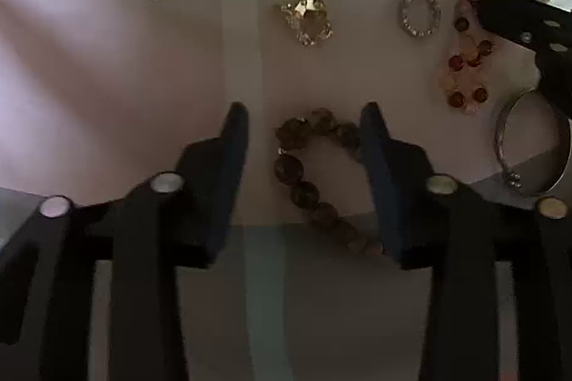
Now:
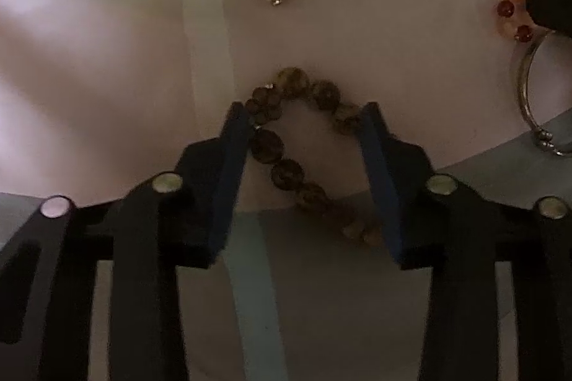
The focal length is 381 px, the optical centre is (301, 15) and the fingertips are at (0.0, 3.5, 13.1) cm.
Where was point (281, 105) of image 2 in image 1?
[309, 138]
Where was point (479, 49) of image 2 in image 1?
[468, 99]
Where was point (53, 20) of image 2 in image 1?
[89, 28]
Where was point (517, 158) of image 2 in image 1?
[491, 192]
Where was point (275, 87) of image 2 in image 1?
[307, 121]
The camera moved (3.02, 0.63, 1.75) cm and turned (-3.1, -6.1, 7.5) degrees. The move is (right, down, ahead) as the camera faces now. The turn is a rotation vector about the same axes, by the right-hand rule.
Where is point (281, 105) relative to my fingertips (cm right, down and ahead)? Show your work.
Match in image 1: (309, 138)
Lens distortion: small
Without the rotation = (309, 138) rotated by (3.1, 6.1, -7.5) degrees = (364, 112)
Shift in x = 364 − 281 = 83 px
Pixels from centre = 364 − 301 = 63 px
Depth = (focal length × move right − pixels from centre × move ahead) / shift = (381 × 3.02 − 63 × 1.75) / 83 = (1150.62 − 110.25) / 83 = 1040.37 / 83 = 12.5 cm
Right of the camera = (x − centre x) × depth / focal length = (281 − 301) × 12.5 / 381 = -0.7 cm
Down from the camera = (y − centre y) × depth / focal length = (105 − 15) × 12.5 / 381 = 3.0 cm
Offset = (right, down, depth) − fingertips = (-0.7, 3.0, 12.5) − (0.0, 3.5, 13.1) = (-0.7, -0.5, -0.6) cm
Would closing now pinch that exact spot? yes
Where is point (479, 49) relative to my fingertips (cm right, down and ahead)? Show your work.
Match in image 1: (468, 99)
Lens distortion: too large to triangulate
Estimated depth ≈ 14.7 cm
Right of the camera ≈ 7.4 cm
Down from the camera ≈ 1.4 cm
Offset = (right, down, depth) − fingertips = (7.4, 1.4, 14.7) − (0.0, 3.5, 13.1) = (7.4, -2.1, 1.6) cm
Would closing now pinch that exact spot? no
